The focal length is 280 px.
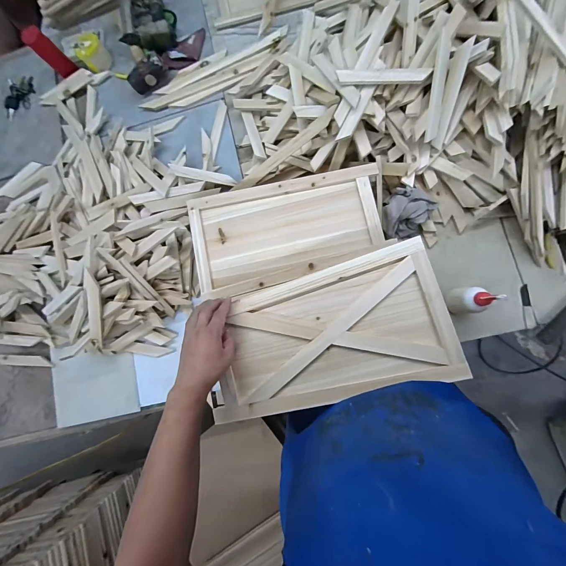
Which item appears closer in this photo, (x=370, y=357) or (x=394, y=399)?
(x=394, y=399)

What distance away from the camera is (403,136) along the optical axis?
2.011ft

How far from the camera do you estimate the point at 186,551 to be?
0.363 metres

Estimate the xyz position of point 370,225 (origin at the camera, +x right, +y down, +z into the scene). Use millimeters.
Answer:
(192, -127, 617)

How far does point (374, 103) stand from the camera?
61.5 cm

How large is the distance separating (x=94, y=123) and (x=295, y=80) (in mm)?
596

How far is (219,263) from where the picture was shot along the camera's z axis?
2.179 feet

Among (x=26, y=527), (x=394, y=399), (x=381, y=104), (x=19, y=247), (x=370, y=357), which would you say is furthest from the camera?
(x=26, y=527)

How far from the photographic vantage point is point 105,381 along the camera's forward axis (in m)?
0.769

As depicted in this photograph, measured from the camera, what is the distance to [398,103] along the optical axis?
0.613m

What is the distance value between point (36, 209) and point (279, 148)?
27.61 inches

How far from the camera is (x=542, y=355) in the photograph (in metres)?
1.179

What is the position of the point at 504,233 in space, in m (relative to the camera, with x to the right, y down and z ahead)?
(0.527, -0.117, 0.667)

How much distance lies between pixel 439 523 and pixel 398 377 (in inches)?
11.15

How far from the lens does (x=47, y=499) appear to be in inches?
48.22

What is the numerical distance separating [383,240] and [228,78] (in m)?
0.641

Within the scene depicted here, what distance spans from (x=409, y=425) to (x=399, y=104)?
0.635 metres

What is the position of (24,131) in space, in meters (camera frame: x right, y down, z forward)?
(-0.793, -0.464, 0.859)

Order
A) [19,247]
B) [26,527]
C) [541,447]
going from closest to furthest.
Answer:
[19,247]
[26,527]
[541,447]

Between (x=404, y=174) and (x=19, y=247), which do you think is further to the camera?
(x=19, y=247)

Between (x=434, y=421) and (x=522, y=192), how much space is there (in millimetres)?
563

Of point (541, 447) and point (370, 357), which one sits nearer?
point (370, 357)

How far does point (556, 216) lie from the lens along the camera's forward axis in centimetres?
61.6
